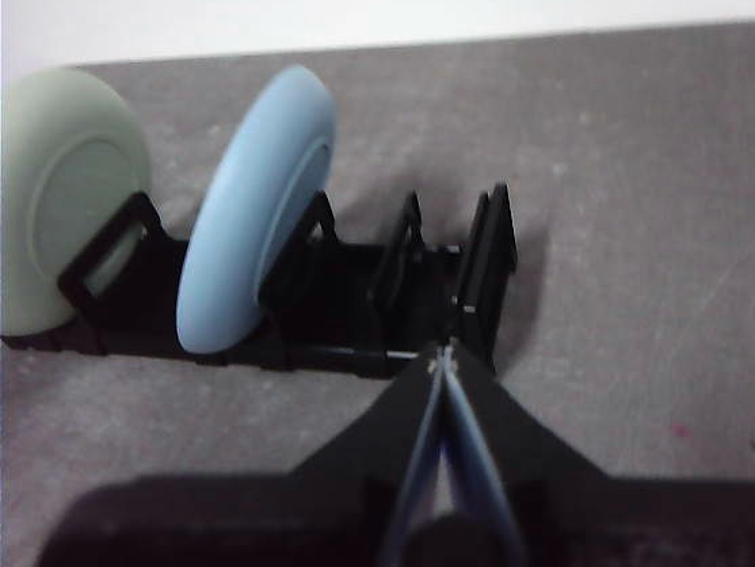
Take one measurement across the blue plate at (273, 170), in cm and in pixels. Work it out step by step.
True span ≈ 18.1 cm
Opposite edges: (188, 351), (316, 78)
Span in the image = √((316 - 188)² + (351 - 78)²) = 302 px
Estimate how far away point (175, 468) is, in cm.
38.7
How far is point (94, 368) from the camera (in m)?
0.46
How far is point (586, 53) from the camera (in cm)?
69.8
